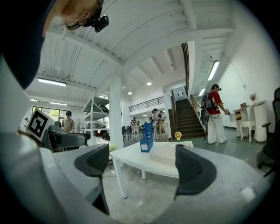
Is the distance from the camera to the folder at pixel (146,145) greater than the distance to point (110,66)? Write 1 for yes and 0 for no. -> 0
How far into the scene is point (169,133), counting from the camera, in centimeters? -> 261.9 centimeters.
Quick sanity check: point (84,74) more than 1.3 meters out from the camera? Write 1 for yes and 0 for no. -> 1
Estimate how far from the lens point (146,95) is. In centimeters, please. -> 846.9 centimeters.
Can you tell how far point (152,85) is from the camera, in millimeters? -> 8055 millimeters.
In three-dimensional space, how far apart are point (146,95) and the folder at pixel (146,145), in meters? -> 8.275 meters.
